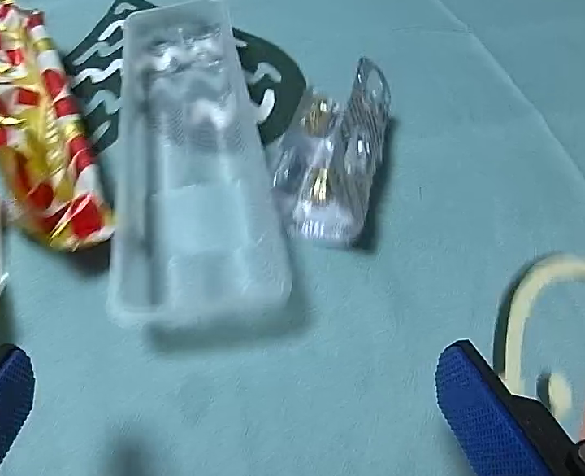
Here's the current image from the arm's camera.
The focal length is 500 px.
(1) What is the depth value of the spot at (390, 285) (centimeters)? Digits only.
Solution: 17.1
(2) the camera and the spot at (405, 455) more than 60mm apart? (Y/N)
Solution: Y
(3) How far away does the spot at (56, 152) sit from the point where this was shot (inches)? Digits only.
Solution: 7.2
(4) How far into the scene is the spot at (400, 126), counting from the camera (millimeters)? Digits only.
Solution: 216
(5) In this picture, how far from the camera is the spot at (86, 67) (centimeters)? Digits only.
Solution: 24.3
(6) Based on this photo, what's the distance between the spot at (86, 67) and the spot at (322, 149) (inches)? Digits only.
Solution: 5.6
